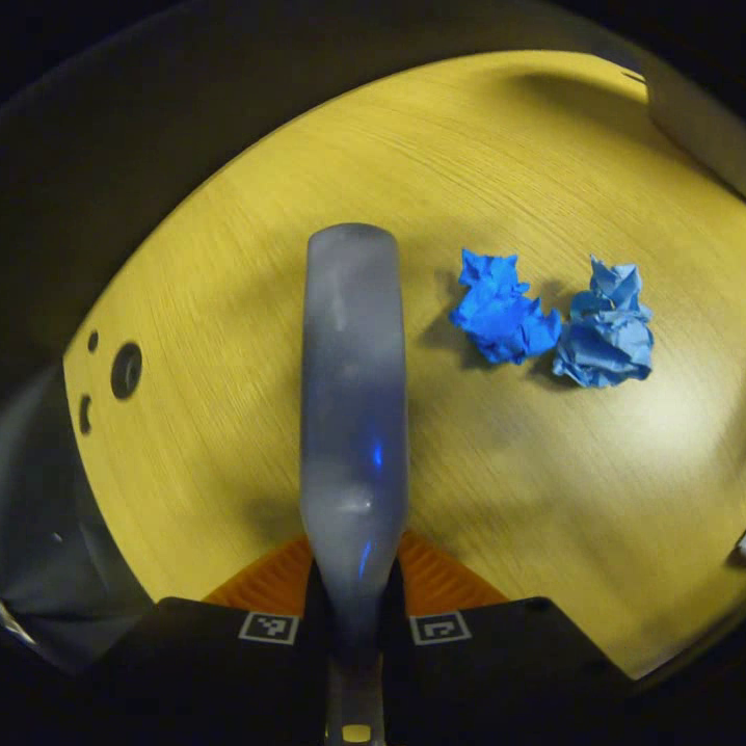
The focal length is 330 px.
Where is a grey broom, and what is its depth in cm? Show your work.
Position in the image: (352, 416)
Edges: (300, 485), (407, 485)
Span in the image = 407 - 300 = 107 px
Actual span ≈ 3.3 cm
Distance from the camera = focal length * actual span / span in the image = 330 * 3.3 / 107 = 10.2 cm
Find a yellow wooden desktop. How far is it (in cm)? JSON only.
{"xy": [234, 312], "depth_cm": 19.1}
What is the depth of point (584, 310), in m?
0.111
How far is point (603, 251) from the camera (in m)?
0.117
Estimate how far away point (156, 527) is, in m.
0.189
